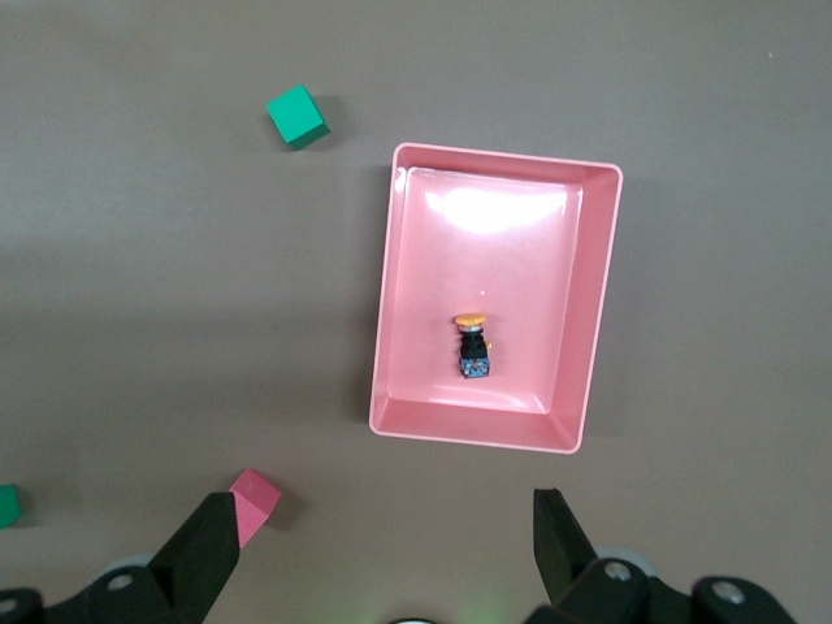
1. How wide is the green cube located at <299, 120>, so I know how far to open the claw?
about 50 millimeters
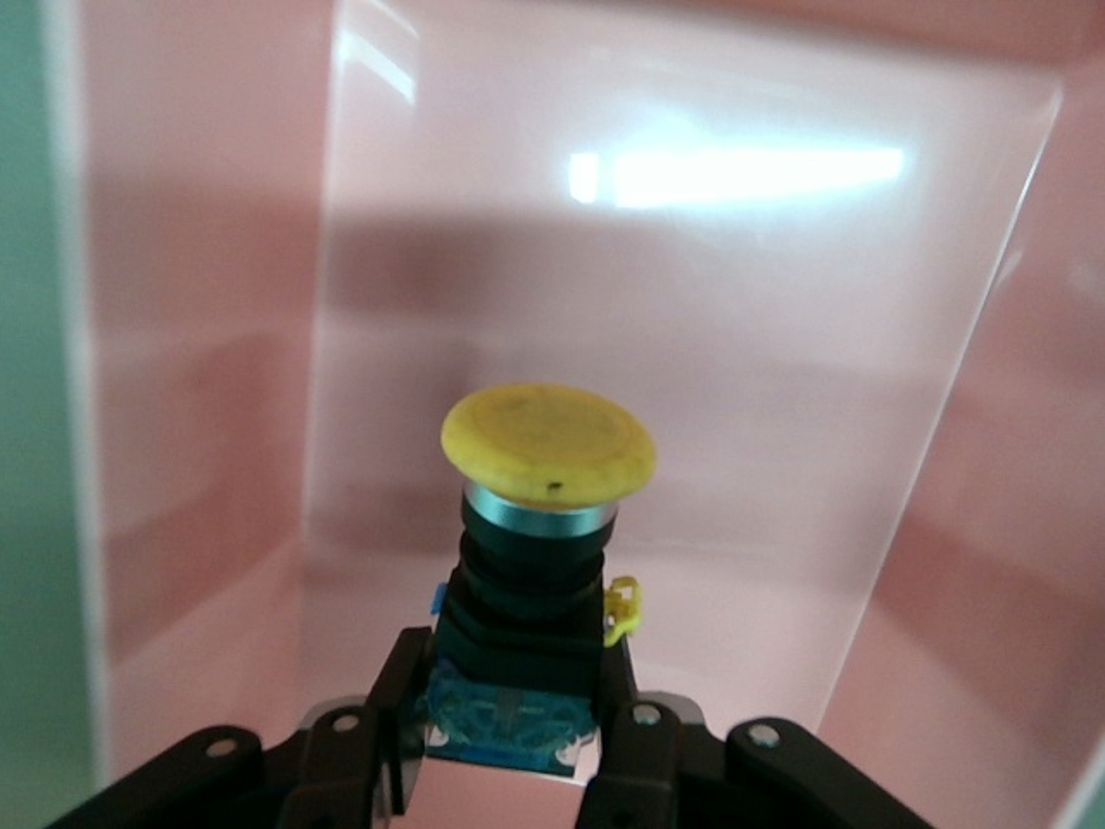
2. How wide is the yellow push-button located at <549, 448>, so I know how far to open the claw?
about 39 millimeters
